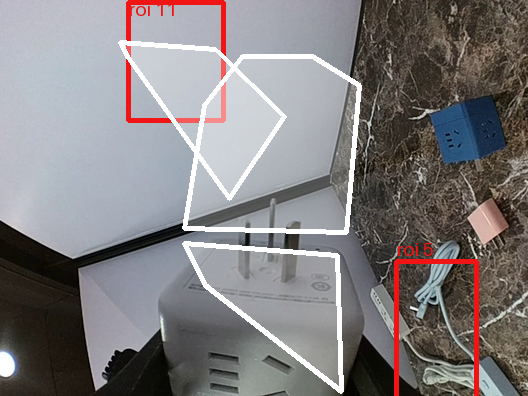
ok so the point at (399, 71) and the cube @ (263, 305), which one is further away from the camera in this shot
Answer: the point at (399, 71)
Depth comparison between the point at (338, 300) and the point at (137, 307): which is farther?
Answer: the point at (137, 307)
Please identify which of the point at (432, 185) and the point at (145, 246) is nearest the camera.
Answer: the point at (432, 185)
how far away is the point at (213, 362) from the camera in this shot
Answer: approximately 67 mm
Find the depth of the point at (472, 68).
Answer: approximately 230 mm
